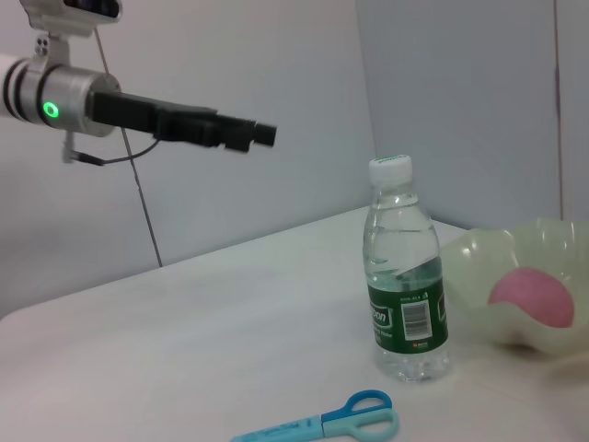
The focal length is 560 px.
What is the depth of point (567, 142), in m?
0.575
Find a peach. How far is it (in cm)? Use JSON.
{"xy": [533, 296], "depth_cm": 44.5}
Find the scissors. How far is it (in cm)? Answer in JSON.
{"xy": [322, 426], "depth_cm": 40.4}
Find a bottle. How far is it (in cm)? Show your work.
Position in the image: (405, 277)
Opposite edges: (390, 157), (415, 381)
Apparent span = sqrt((415 - 390)^2 + (381 - 157)^2) = 225 px
Actual span: about 18.0 cm
Distance from the camera = focal length * actual span / apparent span = 560 * 18.0 / 225 = 44.8 cm
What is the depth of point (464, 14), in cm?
65.7
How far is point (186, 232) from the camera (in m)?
0.857
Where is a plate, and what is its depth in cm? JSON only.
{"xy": [479, 267], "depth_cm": 56.7}
